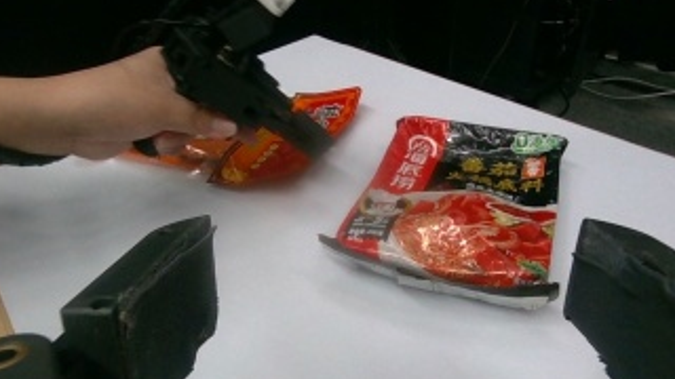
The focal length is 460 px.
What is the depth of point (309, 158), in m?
0.418
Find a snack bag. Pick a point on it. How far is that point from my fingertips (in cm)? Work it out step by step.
Where the fingertips would meet: pixel (381, 249), depth ~ 11.2 cm
Snack bag: pixel (446, 228), depth ~ 30.2 cm
Ahead = object depth - fingertip depth = 30.2 - 11.2 = 19.0 cm
Right of the fingertips ~ 5.8 cm
Down from the fingertips ~ -0.3 cm
Total distance = sqrt(ahead**2 + right**2 + down**2) = sqrt(19.0**2 + 5.8**2 + (-0.3)**2) = 19.9 cm
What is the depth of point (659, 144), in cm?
153.0
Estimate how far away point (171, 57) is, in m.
0.301
